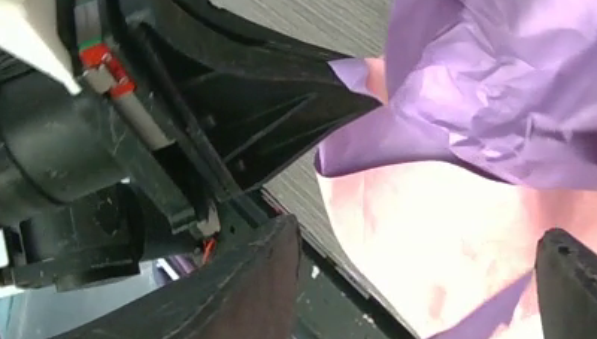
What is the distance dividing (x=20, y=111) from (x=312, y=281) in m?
0.269

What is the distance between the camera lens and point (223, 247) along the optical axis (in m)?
0.526

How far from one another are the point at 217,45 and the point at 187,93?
0.020 m

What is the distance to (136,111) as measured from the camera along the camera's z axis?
22.9 cm

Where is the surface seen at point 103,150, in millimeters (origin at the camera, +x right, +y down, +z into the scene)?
(-67, -7, 245)

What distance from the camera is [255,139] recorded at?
28.2 centimetres

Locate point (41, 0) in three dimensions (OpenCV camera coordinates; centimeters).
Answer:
(-7.3, -4.9, 20.5)

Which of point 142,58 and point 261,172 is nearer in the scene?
point 142,58

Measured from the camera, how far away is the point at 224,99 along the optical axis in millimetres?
257

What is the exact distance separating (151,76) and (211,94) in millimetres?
29

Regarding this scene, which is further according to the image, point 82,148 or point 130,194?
point 130,194

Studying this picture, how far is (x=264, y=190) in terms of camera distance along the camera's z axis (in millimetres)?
505

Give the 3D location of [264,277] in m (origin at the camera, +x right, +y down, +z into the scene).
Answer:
(-0.006, 0.020, 0.123)

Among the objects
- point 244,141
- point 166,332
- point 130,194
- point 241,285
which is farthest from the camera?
point 130,194

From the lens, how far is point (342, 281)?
1.462 ft

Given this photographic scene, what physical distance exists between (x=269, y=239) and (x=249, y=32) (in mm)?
150

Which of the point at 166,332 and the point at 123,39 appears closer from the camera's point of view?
the point at 166,332

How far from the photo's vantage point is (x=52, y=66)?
0.677ft

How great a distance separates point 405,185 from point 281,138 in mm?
75

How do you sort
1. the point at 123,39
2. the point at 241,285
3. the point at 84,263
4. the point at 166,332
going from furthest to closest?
1. the point at 84,263
2. the point at 123,39
3. the point at 241,285
4. the point at 166,332

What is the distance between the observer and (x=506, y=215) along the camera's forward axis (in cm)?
30.0

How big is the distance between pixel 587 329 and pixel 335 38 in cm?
35.7

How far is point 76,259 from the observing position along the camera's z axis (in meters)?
0.453
